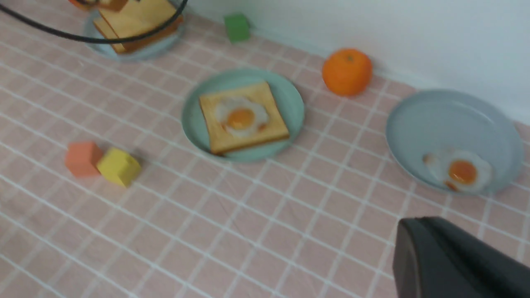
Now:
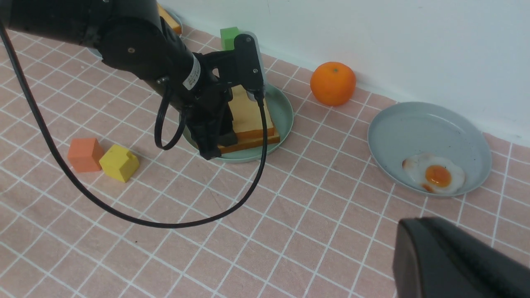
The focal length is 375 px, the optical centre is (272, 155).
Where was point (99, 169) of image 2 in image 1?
[98, 173]
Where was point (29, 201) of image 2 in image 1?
[27, 210]
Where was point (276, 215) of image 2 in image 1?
[286, 218]
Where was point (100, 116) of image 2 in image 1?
[100, 115]
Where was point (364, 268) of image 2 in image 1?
[381, 276]
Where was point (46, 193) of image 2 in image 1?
[45, 200]
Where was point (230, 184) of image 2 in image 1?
[237, 186]
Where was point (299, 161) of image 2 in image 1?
[311, 159]
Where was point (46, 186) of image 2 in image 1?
[44, 193]
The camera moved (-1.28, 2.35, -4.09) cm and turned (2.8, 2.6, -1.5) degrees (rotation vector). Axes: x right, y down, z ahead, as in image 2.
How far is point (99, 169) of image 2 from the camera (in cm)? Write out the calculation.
In image 1: (98, 173)
Lens distortion: small
Corrected for the turn = (98, 173) rotated by (-2.8, -2.6, 1.5) degrees = (76, 187)
Shift in x = 76 − 99 = -23 px
Pixels from centre = 76 − 272 = -196 px
Depth = (focal length × move right − pixels from centre × move ahead) ÷ shift = (375 × (-1.28) − (-196) × (-4.09)) ÷ (-23) = (-480 − 801.64) ÷ (-23) = -1281.64 ÷ (-23) = 55.7 cm
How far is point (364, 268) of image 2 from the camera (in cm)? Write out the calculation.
In image 1: (381, 276)
Lens distortion: small
Corrected for the turn = (381, 276) rotated by (-2.8, -2.6, 1.5) degrees = (361, 298)
Shift in y = 298 − 268 = 30 px
Pixels from centre = 298 − 155 = 143 px
Depth = (focal length × move down − pixels from centre × move ahead) ÷ shift = (375 × 2.35 − 143 × (-4.09)) ÷ 30 = (881.25 − (-584.87)) ÷ 30 = 1466.12 ÷ 30 = 48.9 cm
